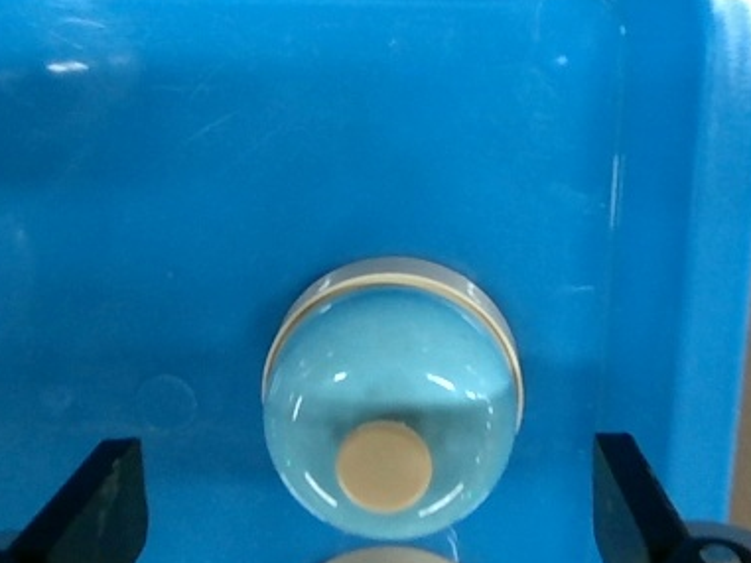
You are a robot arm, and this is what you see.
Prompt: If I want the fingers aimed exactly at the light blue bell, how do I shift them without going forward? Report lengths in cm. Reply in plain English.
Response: Correction is 0.6 cm right and 1.4 cm up.

